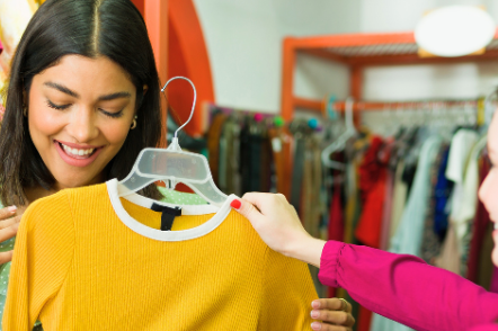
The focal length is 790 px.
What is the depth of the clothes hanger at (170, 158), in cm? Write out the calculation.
Edges: (118, 182), (236, 198)
Real size ≈ 20.6 cm
Size in the image = √((236 - 118)² + (198 - 182)²) = 119 px
Depth = focal length · real size / size in the image = 790 · 20.6 / 119 = 136.8 cm
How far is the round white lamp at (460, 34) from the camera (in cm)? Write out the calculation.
Edges: (414, 35), (496, 29)
Real size ≈ 36.7 cm
Size in the image = √((496 - 414)² + (35 - 29)²) = 82 px
Depth = focal length · real size / size in the image = 790 · 36.7 / 82 = 353.6 cm
